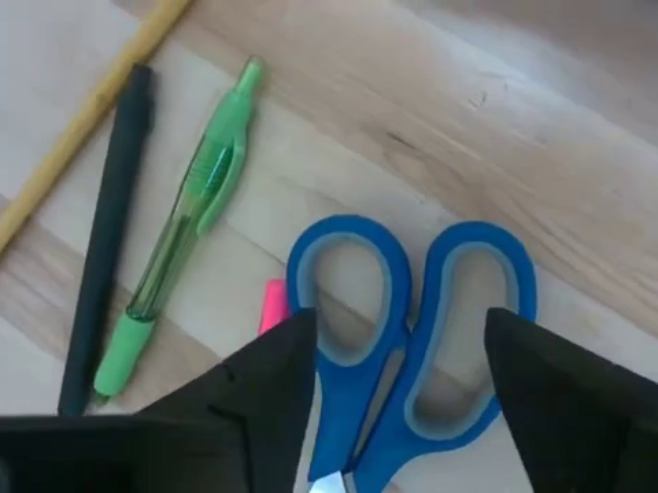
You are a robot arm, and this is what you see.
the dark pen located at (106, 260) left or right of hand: left
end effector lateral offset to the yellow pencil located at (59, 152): 12 cm to the left
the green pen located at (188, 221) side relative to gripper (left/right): left
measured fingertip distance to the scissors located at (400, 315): 3 cm
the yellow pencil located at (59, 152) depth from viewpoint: 17 cm
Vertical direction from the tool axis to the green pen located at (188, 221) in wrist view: up
